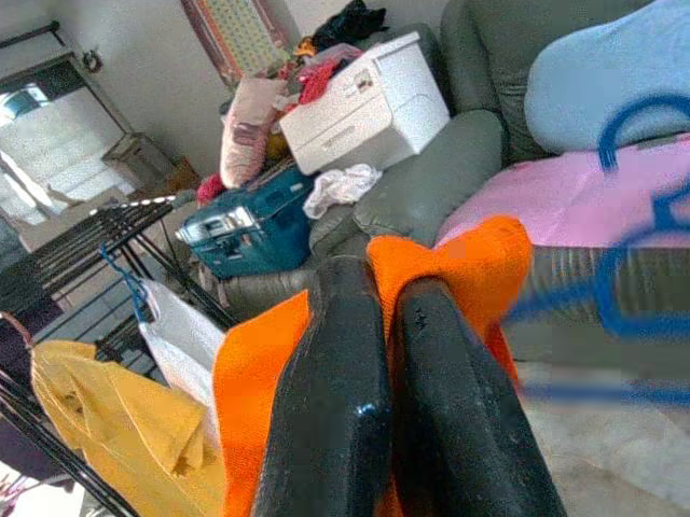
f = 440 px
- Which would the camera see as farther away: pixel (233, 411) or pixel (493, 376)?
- Pixel (233, 411) is more distant.
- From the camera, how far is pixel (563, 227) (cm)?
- Pixel (563, 227) sits about 79.9 cm away.
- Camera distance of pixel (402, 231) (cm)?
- Its depth is about 100.3 cm.
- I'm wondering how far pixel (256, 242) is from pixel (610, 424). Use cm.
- My estimate is 104.4 cm.
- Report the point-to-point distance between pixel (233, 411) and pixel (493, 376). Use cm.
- 7.0 cm
